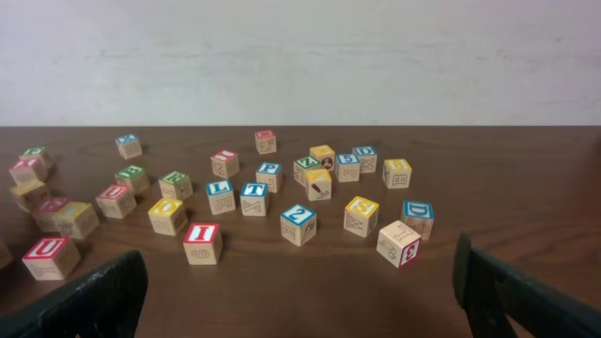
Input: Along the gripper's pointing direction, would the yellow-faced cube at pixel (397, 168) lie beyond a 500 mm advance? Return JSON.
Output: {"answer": false}
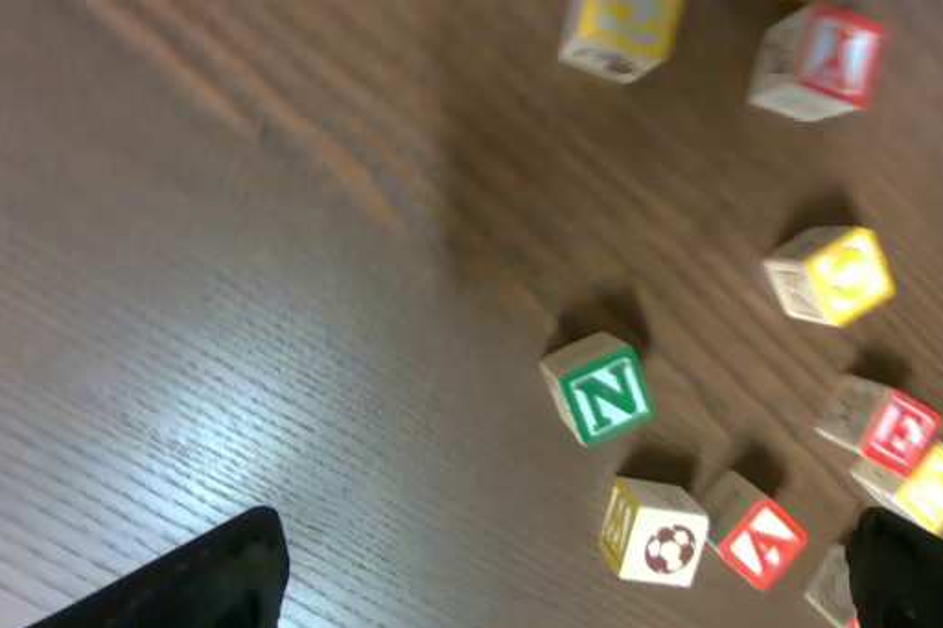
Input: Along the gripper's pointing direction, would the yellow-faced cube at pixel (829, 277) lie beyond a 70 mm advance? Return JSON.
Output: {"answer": true}
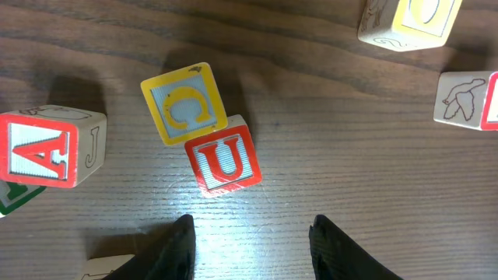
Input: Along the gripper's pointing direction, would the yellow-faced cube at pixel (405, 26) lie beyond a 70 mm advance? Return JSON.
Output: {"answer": false}
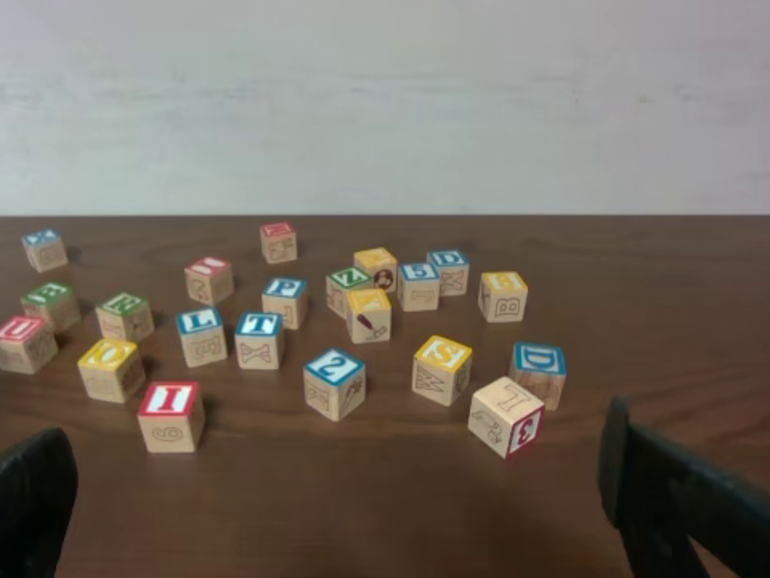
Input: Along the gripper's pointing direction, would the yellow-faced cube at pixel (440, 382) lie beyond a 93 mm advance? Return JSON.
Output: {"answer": true}
